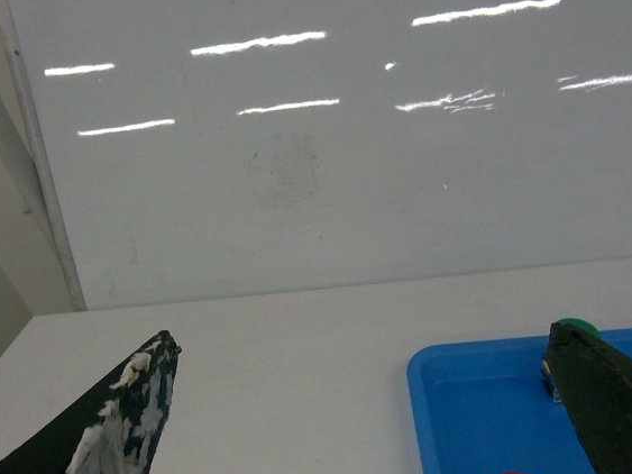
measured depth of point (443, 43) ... 54.5 cm
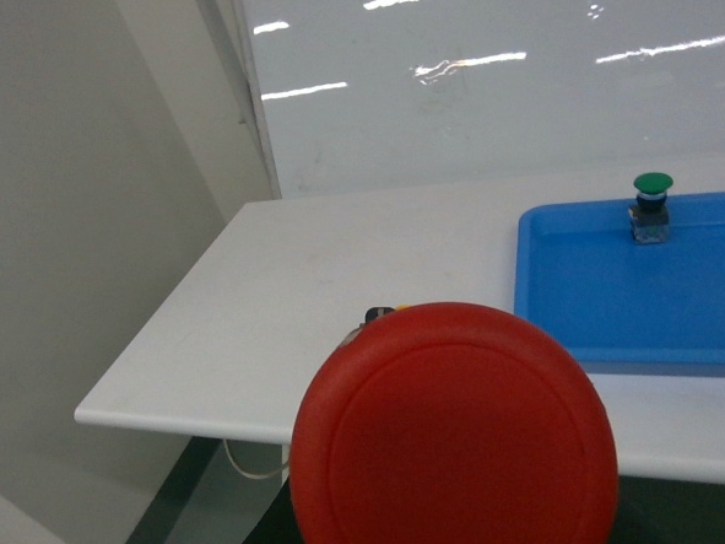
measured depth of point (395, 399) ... 6.3 cm
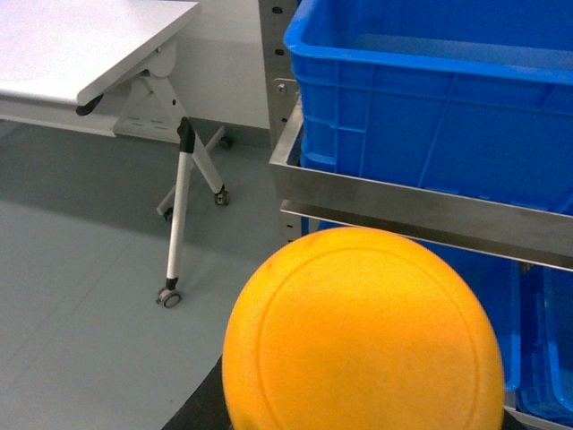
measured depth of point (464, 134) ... 32.3 cm
